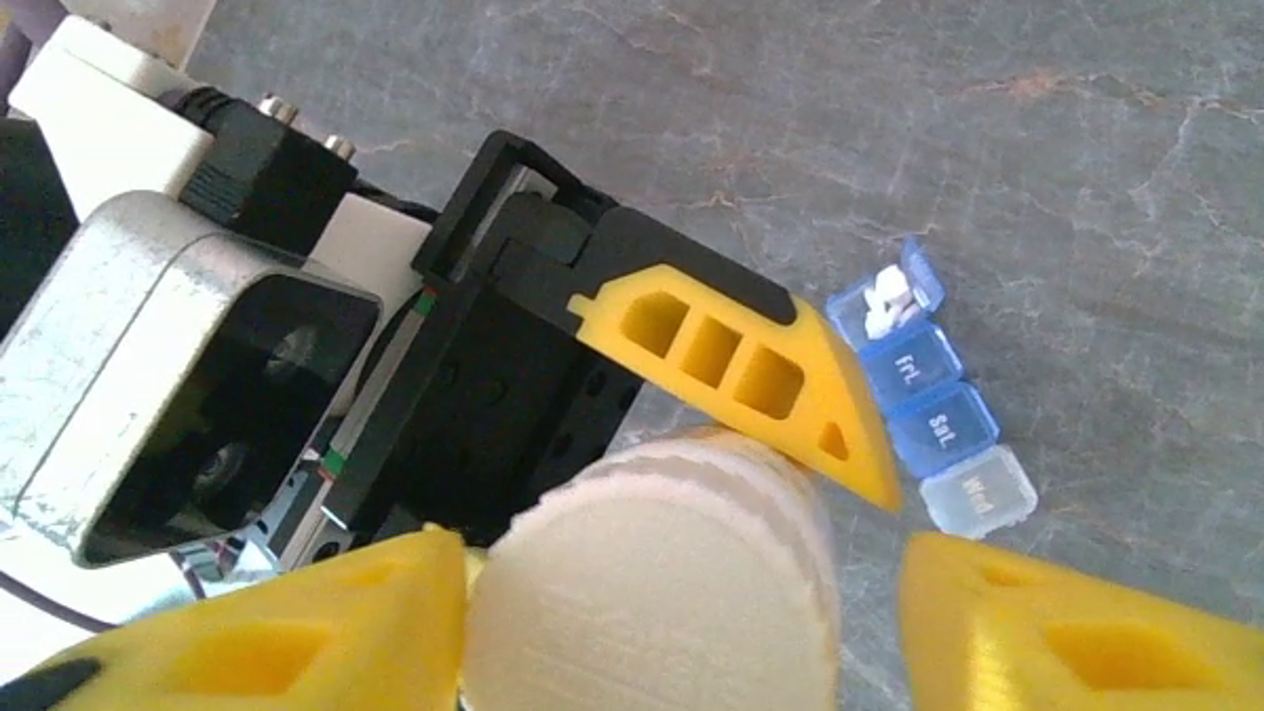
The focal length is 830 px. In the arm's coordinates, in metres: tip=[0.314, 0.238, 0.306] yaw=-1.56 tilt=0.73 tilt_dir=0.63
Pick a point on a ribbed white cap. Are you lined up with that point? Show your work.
Ribbed white cap: pixel (655, 636)
Where the gripper would land if lowered vertically: (687, 571)
Offset right in the picture: about 0.000 m
Offset up in the picture: about -0.004 m
Picture right, in the arm's axes = (cos(yaw), sin(yaw)) = (cos(-1.56), sin(-1.56)) = (0.011, -1.000)
Picture up, in the arm's axes = (-sin(yaw), cos(yaw)) = (1.000, 0.011)
Move = offset right * picture right + offset up * picture up = 0.000 * (0.011, -1.000) + (-0.004) * (1.000, 0.011) = (-0.004, 0.000) m
Goal = tip + move = (0.314, 0.238) + (-0.004, 0.000) = (0.310, 0.238) m
Length of the move = sqrt((-0.004)^2 + 0.000^2) = 0.004 m
Lined up (within 0.02 m)? 0.004 < 0.02, so yes
